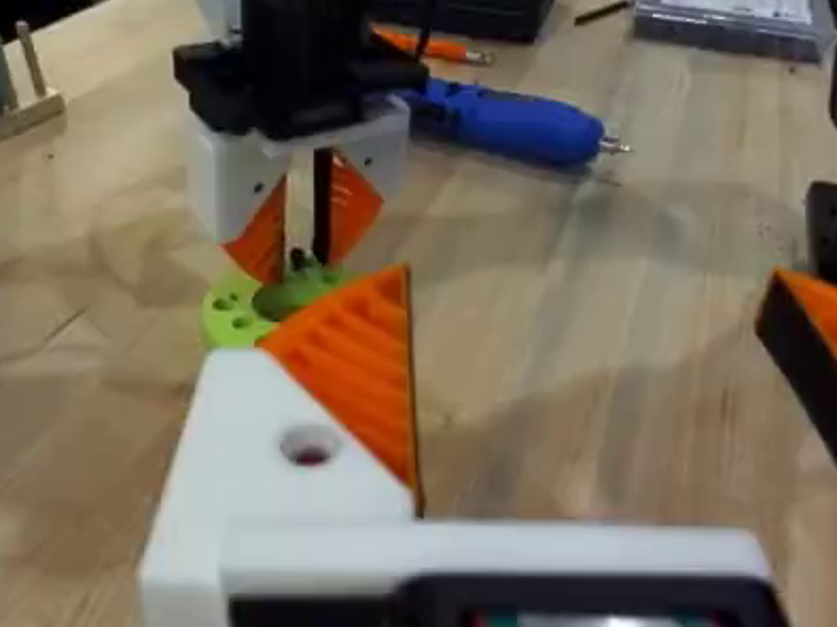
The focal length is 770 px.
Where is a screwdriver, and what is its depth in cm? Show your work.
Position in the image: (526, 128)
Endpoints: (508, 158), (521, 95)
Apparent size = √((521 - 508)² + (158 - 95)²) = 64 px
Physical size ≈ 4.6 cm
Depth = focal length · physical size / apparent size = 770 · 4.6 / 64 = 55.3 cm
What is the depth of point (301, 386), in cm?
14.9
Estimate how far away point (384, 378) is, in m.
0.157
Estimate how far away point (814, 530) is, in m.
0.332
